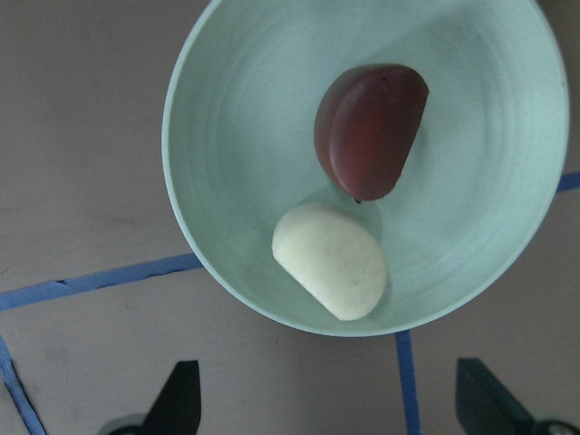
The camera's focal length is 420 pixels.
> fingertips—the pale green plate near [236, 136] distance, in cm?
12 cm
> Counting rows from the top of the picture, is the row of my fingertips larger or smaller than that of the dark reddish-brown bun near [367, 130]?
Larger
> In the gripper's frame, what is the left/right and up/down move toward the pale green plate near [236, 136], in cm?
Left: 4 cm / up: 9 cm
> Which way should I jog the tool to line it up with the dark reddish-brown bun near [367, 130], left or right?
Right
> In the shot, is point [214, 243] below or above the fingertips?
Above
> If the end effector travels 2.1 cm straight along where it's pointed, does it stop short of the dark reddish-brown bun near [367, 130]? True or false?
True
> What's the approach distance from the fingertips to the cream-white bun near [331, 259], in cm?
4 cm
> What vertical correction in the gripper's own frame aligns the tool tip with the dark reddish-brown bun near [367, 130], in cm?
Up: 9 cm
